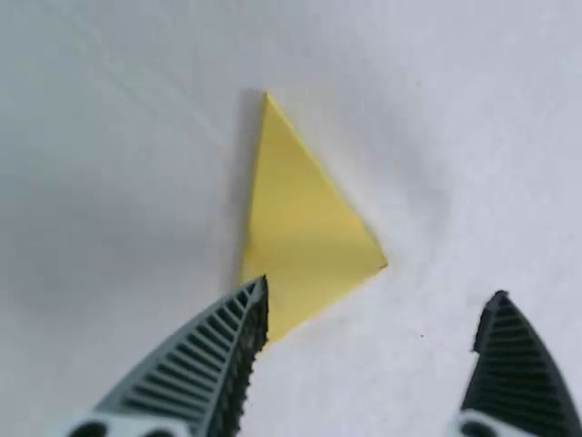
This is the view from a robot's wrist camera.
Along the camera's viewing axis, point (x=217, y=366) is 3.6 inches out.
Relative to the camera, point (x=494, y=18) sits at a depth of 5.1 inches.
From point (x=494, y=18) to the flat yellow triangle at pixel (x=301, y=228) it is 3.6 inches.
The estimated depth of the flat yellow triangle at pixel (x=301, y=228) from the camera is 5.8 inches.
